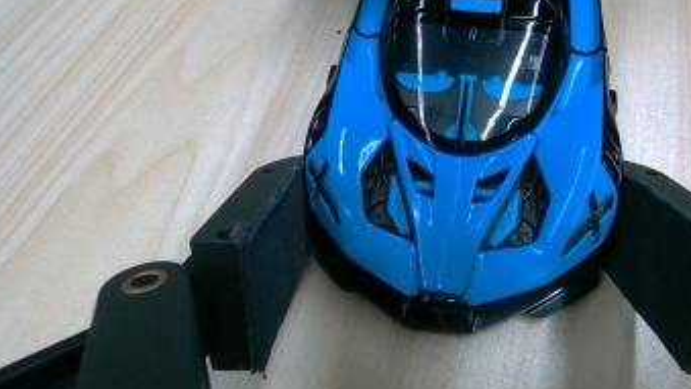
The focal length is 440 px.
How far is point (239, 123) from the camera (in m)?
0.127
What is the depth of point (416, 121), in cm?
8.5
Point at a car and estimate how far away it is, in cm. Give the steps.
Location: (463, 151)
Endpoints: (307, 141), (614, 115)
Apparent size = √((614 − 307)² + (141 − 115)²) = 308 px
Real size ≈ 6.0 cm
Depth = focal length × real size / apparent size = 440 × 6.0 / 308 = 8.6 cm
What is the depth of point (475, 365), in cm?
9.3
